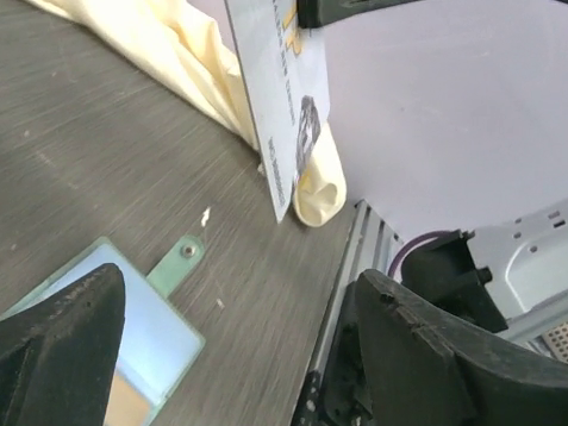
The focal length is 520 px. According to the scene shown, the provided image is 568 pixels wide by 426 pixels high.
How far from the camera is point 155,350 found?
0.314 metres

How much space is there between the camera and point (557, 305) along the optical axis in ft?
1.312

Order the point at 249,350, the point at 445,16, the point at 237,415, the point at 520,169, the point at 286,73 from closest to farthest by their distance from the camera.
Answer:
the point at 286,73 < the point at 237,415 < the point at 249,350 < the point at 445,16 < the point at 520,169

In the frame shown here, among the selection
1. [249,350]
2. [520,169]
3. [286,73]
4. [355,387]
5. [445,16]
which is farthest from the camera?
[520,169]

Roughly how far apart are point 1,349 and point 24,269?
24.3 centimetres

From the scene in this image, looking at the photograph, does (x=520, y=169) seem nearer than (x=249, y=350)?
No

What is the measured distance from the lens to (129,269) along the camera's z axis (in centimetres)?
33.2

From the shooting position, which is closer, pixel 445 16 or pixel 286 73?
pixel 286 73

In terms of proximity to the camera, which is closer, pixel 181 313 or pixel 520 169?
pixel 181 313

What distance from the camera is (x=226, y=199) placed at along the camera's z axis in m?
0.508

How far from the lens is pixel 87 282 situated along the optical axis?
123 millimetres

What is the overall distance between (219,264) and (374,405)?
321 millimetres

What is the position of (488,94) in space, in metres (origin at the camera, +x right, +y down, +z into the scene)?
(0.257, -0.150, 0.668)

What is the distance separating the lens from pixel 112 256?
1.075 ft

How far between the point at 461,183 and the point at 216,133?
36.0 centimetres

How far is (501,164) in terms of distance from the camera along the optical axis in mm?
703

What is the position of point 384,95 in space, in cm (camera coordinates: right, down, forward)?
(13.1, -15.6, 69.6)

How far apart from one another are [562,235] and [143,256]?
1.013 ft

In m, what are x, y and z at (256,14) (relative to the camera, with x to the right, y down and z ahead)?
(-0.006, -0.043, 0.113)

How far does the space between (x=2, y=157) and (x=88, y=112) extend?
108mm

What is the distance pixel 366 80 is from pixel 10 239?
514 millimetres

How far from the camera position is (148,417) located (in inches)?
11.22

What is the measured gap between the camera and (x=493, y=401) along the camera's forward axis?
67 millimetres
